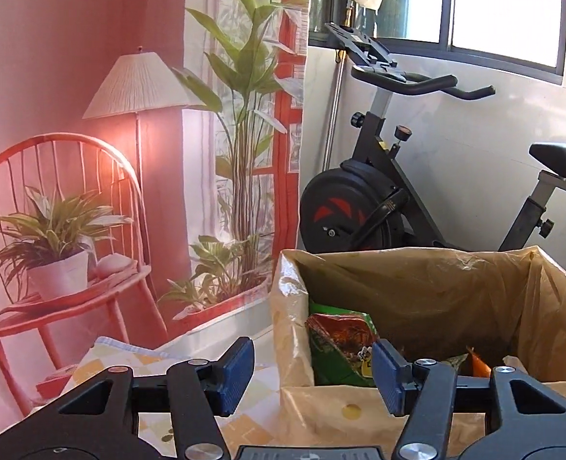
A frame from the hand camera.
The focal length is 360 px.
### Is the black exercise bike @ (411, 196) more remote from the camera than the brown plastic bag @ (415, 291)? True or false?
true

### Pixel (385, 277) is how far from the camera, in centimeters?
34.8 centimeters

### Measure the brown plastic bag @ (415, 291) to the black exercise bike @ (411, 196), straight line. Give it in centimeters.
80.0 centimeters

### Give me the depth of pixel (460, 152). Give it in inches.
46.3 inches

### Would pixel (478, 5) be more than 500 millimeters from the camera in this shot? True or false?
true

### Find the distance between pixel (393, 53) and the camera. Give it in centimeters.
127.5 centimeters

